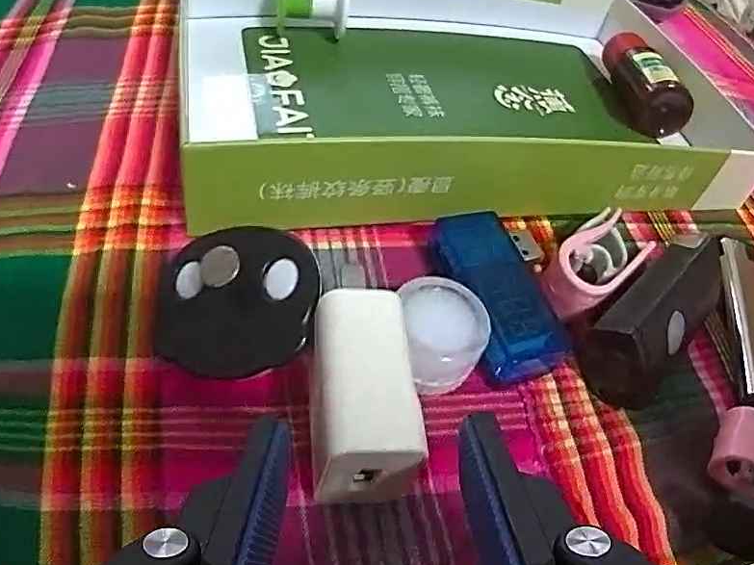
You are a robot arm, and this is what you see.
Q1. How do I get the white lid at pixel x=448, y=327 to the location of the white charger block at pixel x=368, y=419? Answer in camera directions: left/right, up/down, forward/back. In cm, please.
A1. left by 2.0, down by 1.4 and back by 3.6

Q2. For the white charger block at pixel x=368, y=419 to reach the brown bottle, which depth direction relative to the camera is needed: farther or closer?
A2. farther

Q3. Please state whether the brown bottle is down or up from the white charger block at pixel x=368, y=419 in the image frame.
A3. up

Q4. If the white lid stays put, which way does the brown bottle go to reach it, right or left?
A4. left

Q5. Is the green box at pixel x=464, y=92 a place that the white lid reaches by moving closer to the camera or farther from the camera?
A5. farther

